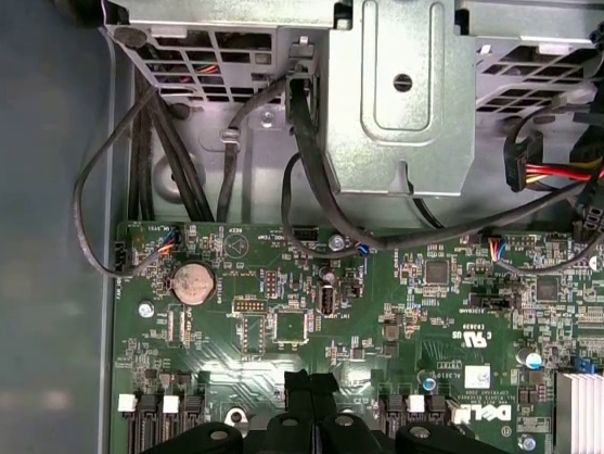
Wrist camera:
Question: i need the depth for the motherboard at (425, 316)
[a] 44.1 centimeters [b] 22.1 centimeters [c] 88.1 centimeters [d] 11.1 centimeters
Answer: b

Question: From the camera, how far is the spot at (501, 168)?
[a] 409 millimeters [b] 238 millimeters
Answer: b

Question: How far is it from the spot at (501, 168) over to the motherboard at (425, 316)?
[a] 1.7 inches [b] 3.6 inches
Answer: b

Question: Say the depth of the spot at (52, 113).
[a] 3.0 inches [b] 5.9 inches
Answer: b

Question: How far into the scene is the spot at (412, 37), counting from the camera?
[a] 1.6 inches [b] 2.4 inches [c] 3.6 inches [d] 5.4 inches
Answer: d

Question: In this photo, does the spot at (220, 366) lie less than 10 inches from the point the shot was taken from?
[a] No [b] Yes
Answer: b

